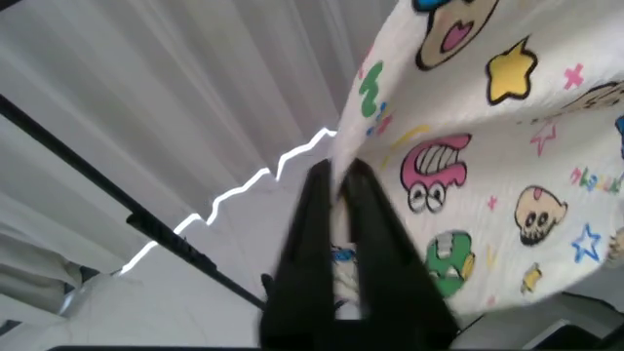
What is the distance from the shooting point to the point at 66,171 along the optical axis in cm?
121.8

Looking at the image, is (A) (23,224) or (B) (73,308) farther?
(B) (73,308)

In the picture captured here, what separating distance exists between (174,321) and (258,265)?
414 millimetres

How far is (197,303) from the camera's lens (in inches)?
52.31

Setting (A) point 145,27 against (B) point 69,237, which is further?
(B) point 69,237

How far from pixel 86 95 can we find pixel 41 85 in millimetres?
121

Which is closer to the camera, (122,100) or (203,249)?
(122,100)

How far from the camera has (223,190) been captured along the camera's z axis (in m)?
1.644

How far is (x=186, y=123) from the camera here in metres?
1.342

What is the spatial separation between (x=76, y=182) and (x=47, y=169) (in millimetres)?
109

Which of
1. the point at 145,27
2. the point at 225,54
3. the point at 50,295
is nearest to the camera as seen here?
the point at 145,27

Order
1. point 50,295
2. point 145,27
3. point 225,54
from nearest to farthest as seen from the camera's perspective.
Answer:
point 145,27 < point 225,54 < point 50,295

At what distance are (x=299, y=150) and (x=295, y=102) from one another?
0.893ft

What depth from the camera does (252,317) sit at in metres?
1.213

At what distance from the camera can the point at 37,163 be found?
1158mm

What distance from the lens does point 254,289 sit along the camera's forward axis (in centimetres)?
128.5

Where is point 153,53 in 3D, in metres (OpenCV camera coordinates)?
(-0.557, -0.449, 1.132)

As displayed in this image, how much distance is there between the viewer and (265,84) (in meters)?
1.404

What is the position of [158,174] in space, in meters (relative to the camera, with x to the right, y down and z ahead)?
(-0.665, -0.016, 1.401)

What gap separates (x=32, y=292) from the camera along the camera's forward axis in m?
1.415

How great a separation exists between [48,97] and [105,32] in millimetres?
297

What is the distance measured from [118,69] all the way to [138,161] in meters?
0.385

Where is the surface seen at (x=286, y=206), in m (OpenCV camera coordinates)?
(-0.105, 0.135, 1.496)
